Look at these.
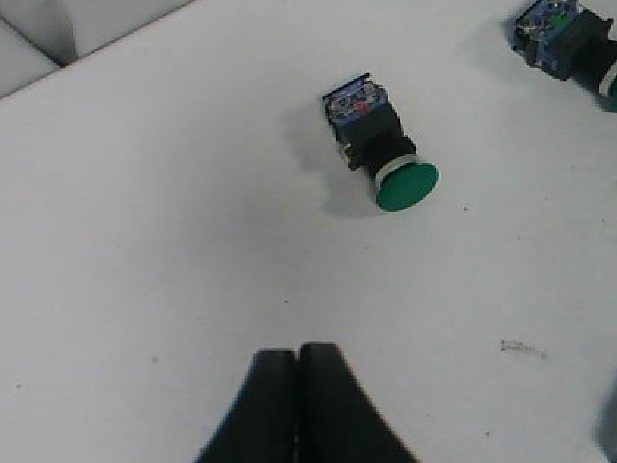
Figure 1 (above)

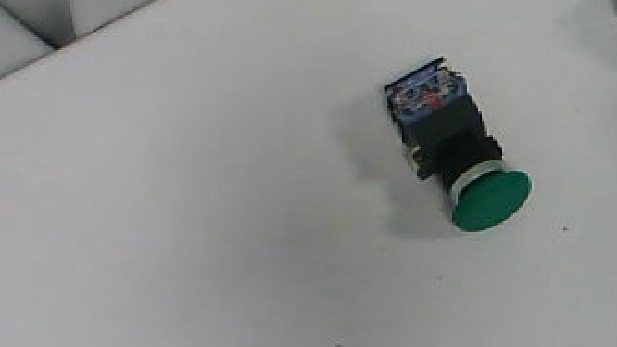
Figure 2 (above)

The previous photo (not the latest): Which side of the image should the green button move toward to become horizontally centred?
left
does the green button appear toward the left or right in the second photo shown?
right
